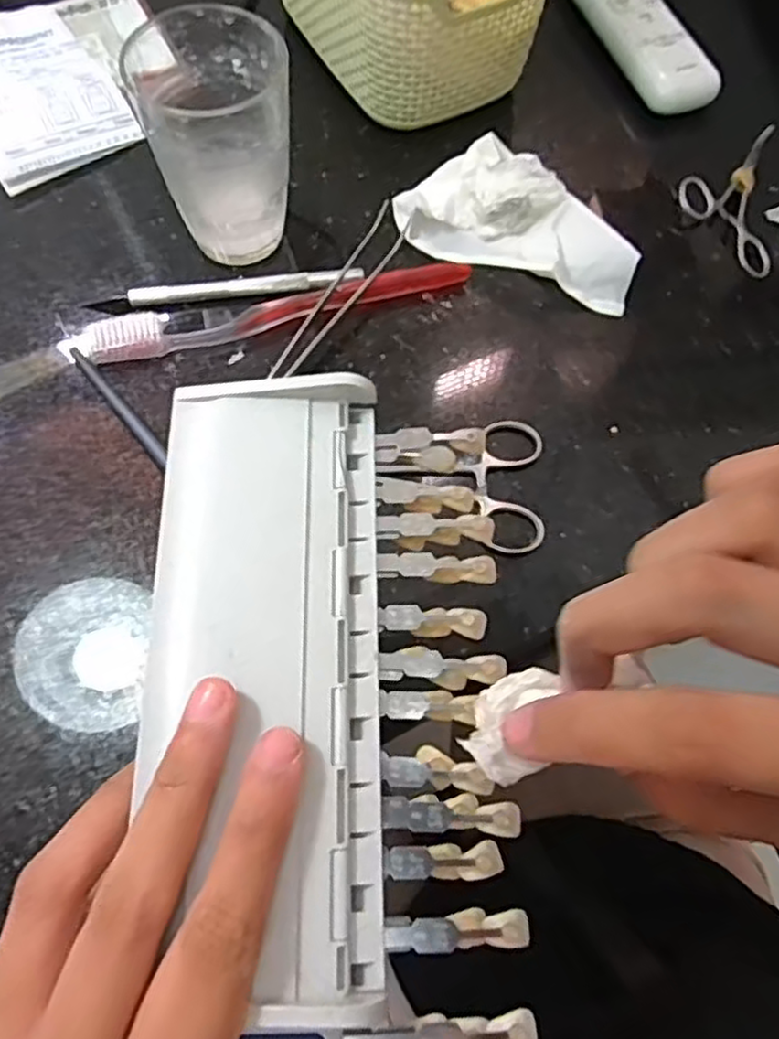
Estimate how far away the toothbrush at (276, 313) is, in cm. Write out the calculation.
Opposite edges: (75, 345), (467, 279)
Real size across the view ≈ 19.5 cm
Apparent size = sqrt((467 - 75)^2 + (345 - 279)^2) = 398 px
Focal length ≈ 720 px
Depth = focal length * real size / apparent size = 720 * 19.5 / 398 = 35.3 cm
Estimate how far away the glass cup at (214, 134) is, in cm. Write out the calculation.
Opposite edges: (168, 9), (269, 257)
Real size across the view ≈ 12.5 cm
Apparent size = sqrt((269 - 168)^2 + (257 - 9)^2) = 268 px
Depth = focal length * real size / apparent size = 720 * 12.5 / 268 = 33.6 cm
